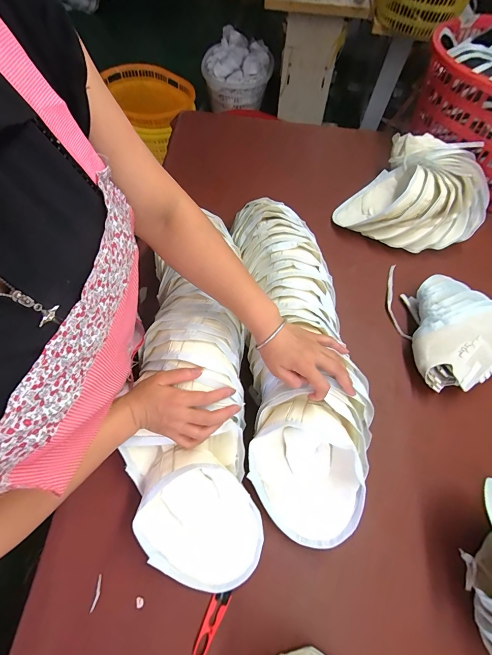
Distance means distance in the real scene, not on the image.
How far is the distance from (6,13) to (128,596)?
665mm

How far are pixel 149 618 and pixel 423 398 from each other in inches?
23.61

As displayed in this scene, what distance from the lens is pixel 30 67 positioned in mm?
199

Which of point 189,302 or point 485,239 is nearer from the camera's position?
point 189,302

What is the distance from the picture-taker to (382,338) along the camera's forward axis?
2.300 feet

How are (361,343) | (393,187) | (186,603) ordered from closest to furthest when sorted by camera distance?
1. (186,603)
2. (361,343)
3. (393,187)

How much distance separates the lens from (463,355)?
0.598 m

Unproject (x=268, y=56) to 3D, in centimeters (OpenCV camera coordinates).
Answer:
(16.1, -194.8, 220.0)

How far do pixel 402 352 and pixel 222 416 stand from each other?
16.96 inches

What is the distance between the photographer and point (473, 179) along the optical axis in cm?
70.7

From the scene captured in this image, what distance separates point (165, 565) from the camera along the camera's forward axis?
1.591 feet

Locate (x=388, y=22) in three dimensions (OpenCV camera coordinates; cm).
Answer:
(63.5, -136.8, 137.4)

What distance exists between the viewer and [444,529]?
1.768 ft

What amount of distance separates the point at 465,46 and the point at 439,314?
0.659m

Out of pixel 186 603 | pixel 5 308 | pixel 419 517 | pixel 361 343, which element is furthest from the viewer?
pixel 361 343

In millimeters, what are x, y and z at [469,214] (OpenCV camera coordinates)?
(527, -269, 738)

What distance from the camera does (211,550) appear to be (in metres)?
0.500

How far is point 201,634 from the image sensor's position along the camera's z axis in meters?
0.461

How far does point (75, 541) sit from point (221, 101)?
7.851 feet

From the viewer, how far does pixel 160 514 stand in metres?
0.496

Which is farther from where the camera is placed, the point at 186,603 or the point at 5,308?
the point at 186,603

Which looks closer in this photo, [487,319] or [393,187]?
[487,319]

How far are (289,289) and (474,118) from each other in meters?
0.647
